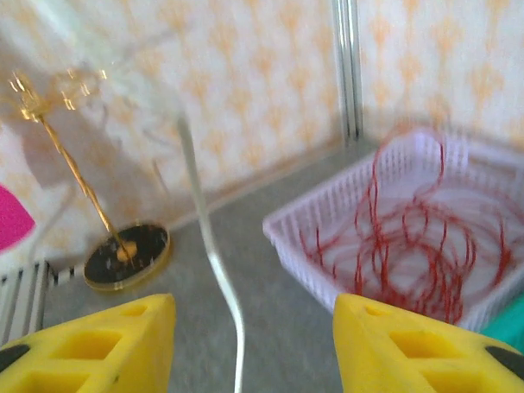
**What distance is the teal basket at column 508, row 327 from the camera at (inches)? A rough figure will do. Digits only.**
10

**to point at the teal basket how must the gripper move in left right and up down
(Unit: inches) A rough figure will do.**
8 right, 6 down

